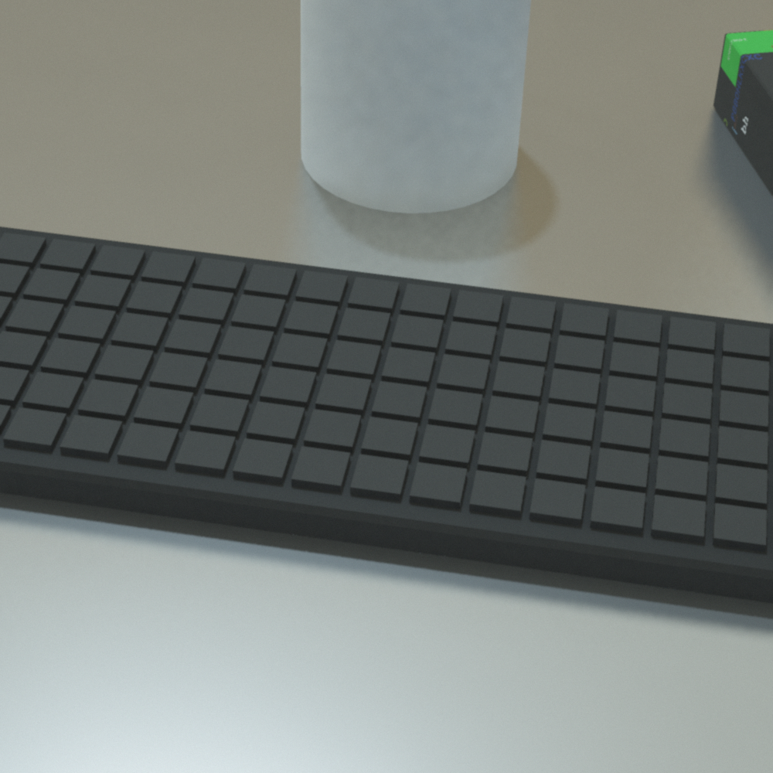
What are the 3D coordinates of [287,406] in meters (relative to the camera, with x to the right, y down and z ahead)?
(-0.033, 0.007, 0.601)

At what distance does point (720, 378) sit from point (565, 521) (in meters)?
0.094

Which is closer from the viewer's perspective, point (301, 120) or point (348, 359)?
point (348, 359)

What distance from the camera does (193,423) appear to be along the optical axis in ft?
1.946

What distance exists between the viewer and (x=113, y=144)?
0.754 meters

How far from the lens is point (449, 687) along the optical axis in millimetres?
531

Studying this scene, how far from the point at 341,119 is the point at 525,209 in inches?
3.26

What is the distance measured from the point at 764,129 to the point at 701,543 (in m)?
0.242

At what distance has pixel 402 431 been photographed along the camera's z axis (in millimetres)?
593

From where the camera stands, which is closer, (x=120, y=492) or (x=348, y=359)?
(x=120, y=492)

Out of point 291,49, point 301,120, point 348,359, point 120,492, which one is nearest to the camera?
point 120,492

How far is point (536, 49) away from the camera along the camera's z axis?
32.59 inches

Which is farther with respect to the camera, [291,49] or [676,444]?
[291,49]

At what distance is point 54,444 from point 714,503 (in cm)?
21.3

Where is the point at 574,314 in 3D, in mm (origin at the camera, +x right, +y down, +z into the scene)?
(67, -26, 645)

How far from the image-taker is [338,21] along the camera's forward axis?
68.0 cm

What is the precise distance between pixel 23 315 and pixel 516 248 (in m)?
0.193

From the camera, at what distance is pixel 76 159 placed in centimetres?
74.5

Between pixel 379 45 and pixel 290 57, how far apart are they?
0.146m

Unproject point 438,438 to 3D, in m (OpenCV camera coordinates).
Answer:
(0.017, 0.017, 0.591)

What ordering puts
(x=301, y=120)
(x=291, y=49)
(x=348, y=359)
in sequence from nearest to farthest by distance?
(x=348, y=359) → (x=301, y=120) → (x=291, y=49)

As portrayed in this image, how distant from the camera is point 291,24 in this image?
83.9 centimetres

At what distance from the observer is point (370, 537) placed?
0.571 m
